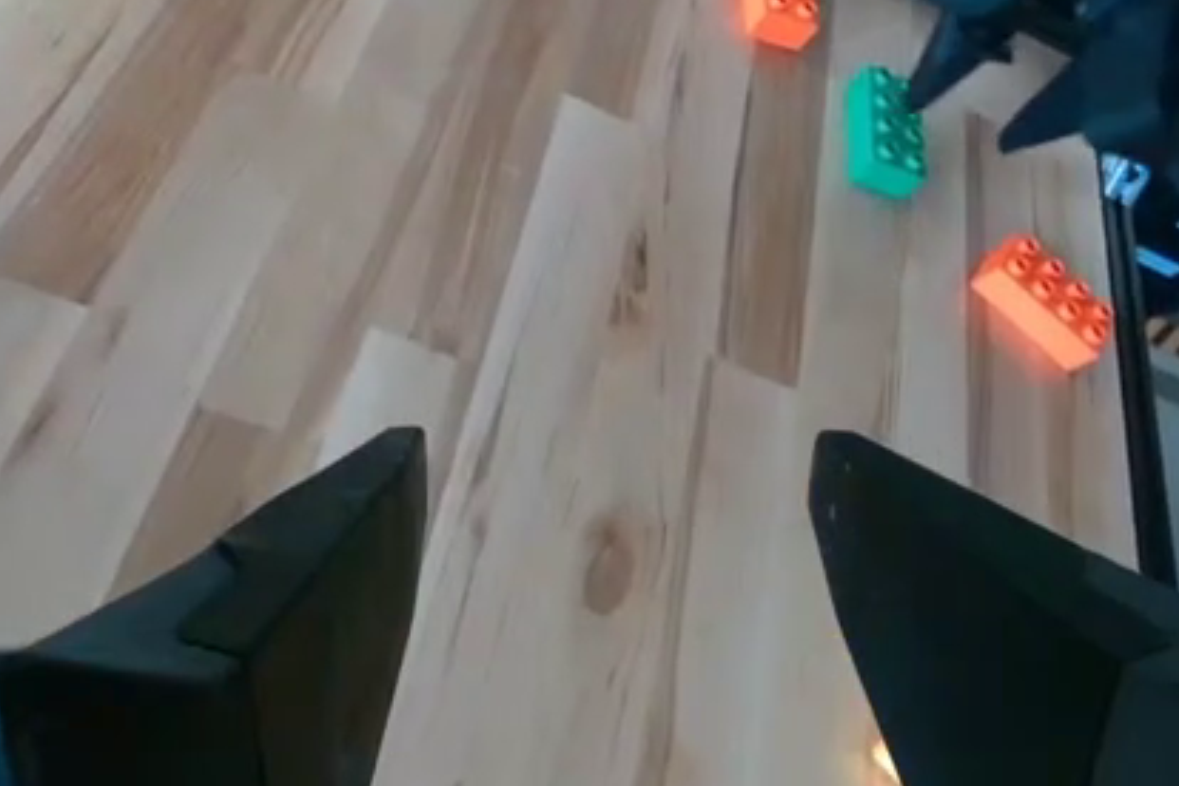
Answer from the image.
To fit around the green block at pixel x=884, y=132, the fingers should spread 1.5 in.
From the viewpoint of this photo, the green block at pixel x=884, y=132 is 17.7 in away.
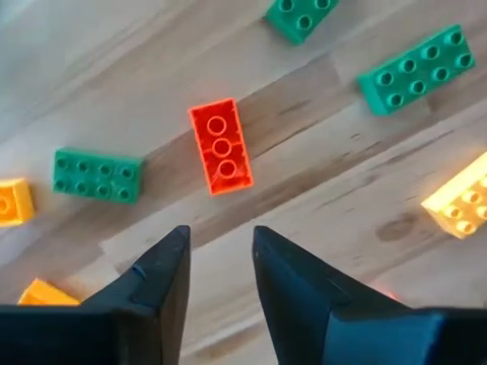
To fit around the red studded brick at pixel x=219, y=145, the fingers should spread 1.3 in.
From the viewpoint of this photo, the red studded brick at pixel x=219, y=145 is 9.3 in away.
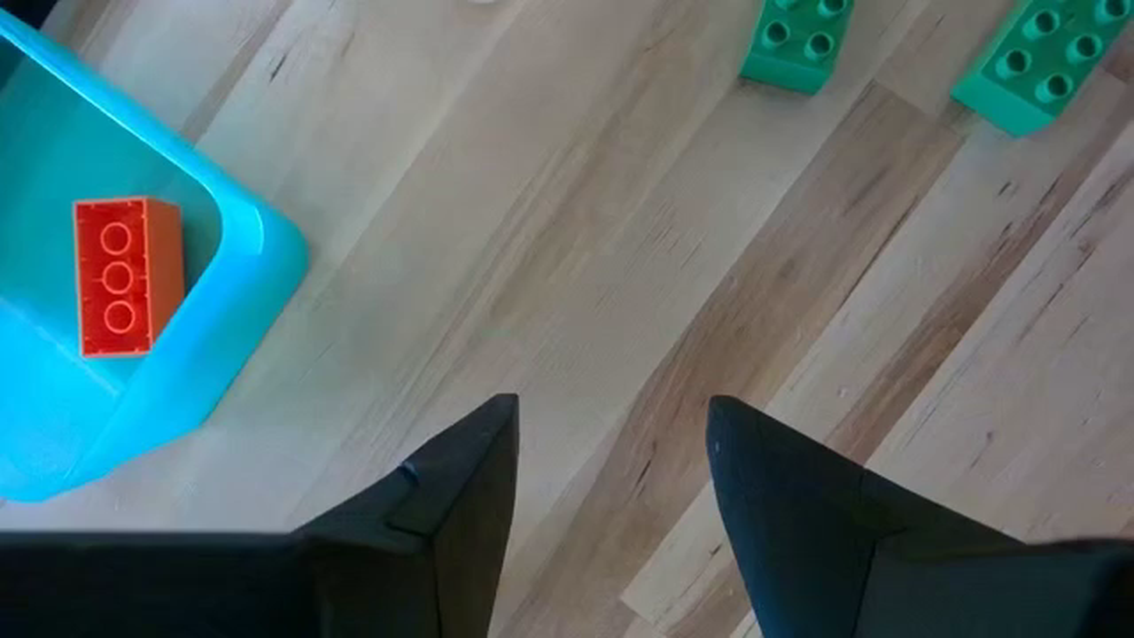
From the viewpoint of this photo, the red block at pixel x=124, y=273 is 9.4 in away.
